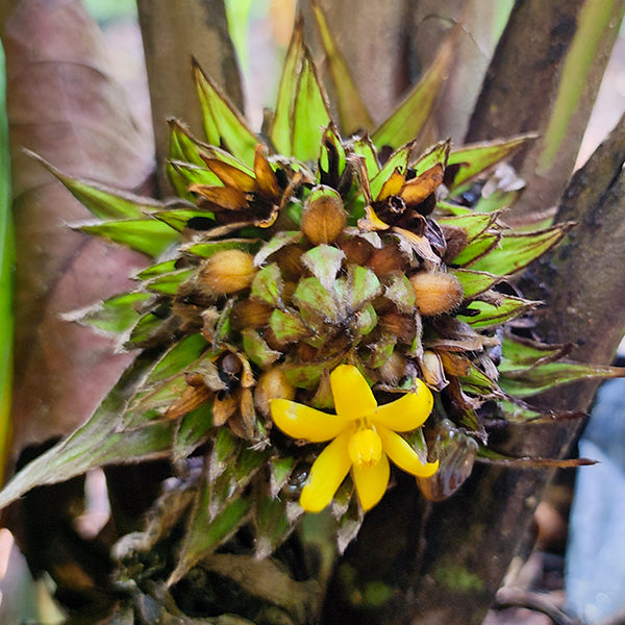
The width of the yellow flower is 2.4 cm.
The green leaf at (288, 92) sits 19.2 cm from the camera.
In the real scene, the yellow petal at (305, 421) and the flower center at (365, 447) are separated by 1.1 cm, point to point.
The physical length of the green leaf at (288, 92) comes to roughly 2.8 cm.
The longest measurement of the yellow petal at (305, 421) is around 1.2 cm.
